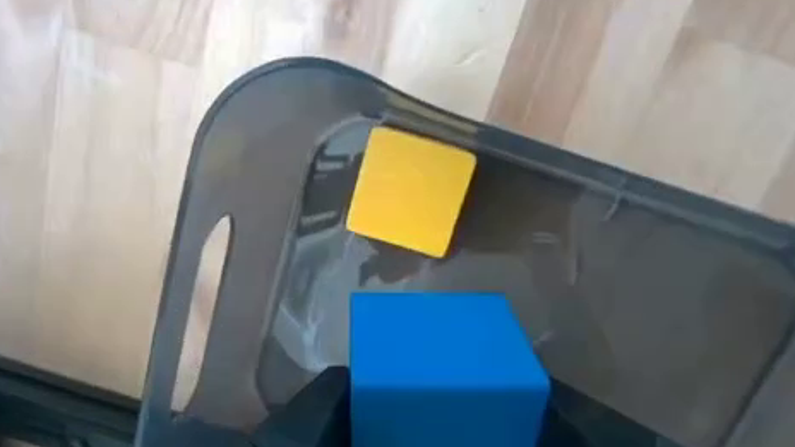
If detections are sorted by top-left-origin y in ascending order, which comes first, the blue cube at column 442, row 370 or the yellow cube at column 413, row 189?
The yellow cube.
Dragging both straight at the camera, does the yellow cube at column 413, row 189 reach it before the blue cube at column 442, row 370?
No.
If this image loads line by line from the top down, which of the blue cube at column 442, row 370 or the yellow cube at column 413, row 189 appears on screen first?
The yellow cube.
Using a heat-style depth colormap where near is light and far is dark, would the blue cube at column 442, row 370 or the yellow cube at column 413, row 189 be the darker patch? Answer the blue cube at column 442, row 370 or the yellow cube at column 413, row 189.
The yellow cube.
